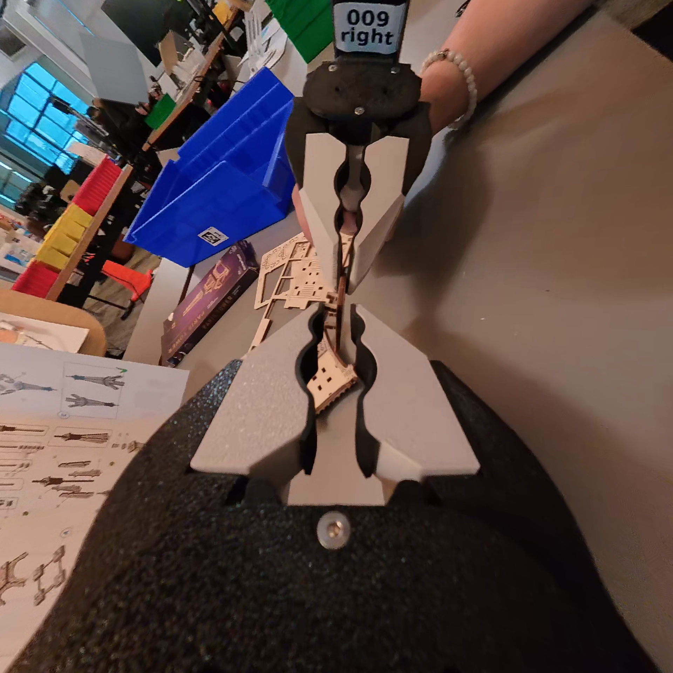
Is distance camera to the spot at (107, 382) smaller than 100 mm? no
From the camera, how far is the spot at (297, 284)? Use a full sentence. Measured from the camera, the spot at (297, 284) is 316 mm away.
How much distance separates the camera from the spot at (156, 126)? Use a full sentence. From the viewpoint of this photo, the spot at (156, 126) is 2607 mm away.
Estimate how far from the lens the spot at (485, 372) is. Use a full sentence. The distance from the camera to the spot at (485, 372) is 173 mm.
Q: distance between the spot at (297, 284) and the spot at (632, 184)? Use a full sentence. As the crow flies, the spot at (297, 284) to the spot at (632, 184) is 267 mm.
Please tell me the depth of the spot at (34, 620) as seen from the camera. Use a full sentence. The estimated depth of the spot at (34, 620) from the camera is 236 mm.
